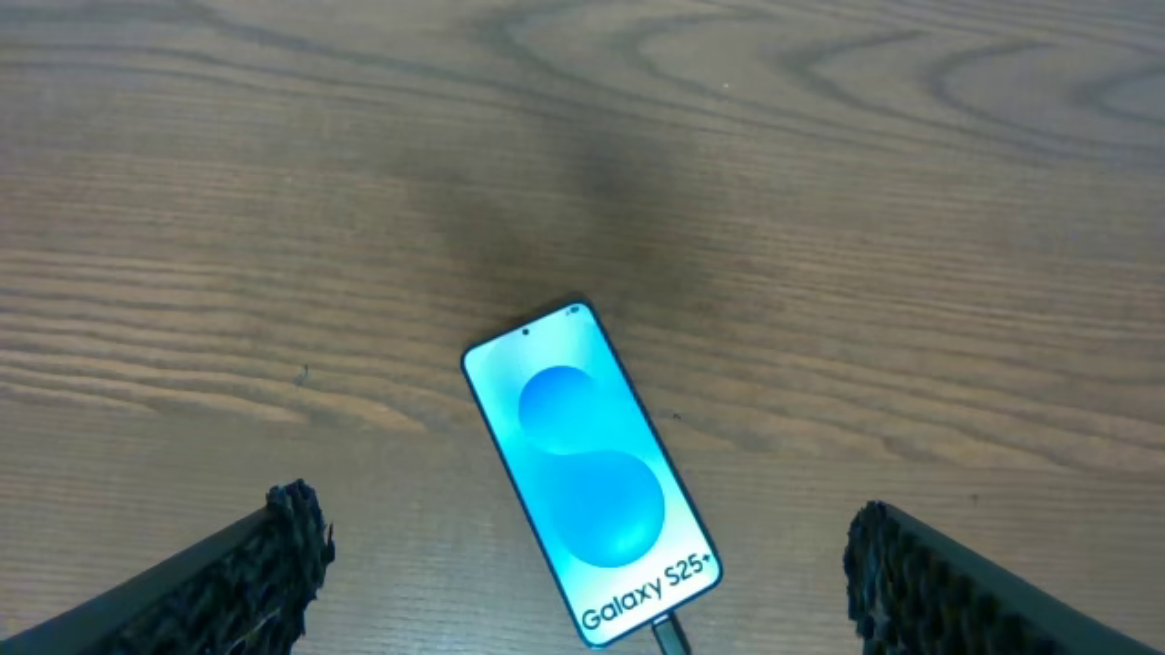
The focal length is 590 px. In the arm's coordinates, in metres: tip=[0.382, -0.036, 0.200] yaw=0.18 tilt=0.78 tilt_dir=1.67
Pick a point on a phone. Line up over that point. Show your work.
Phone: at (628, 552)
Spot straight below the gripper: (551, 527)
Gap right in the picture ≈ 0.038 m
Gap up in the picture ≈ -0.011 m
Picture right, in the arm's axes = (cos(yaw), sin(yaw)) = (cos(0.18), sin(0.18)) = (0.984, 0.179)
Picture up, in the arm's axes = (-sin(yaw), cos(yaw)) = (-0.179, 0.984)
Move = gap right × picture right + gap up × picture up = 0.038 × (0.984, 0.179) + (-0.011) × (-0.179, 0.984) = (0.039, -0.004) m
Goal = tip + move = (0.382, -0.036) + (0.039, -0.004) = (0.421, -0.040) m
Distance to move = √(0.039² + (-0.004)²) = 0.039 m
Lined up to begin with (within 0.02 m)? 0.039 ≥ 0.02, so no
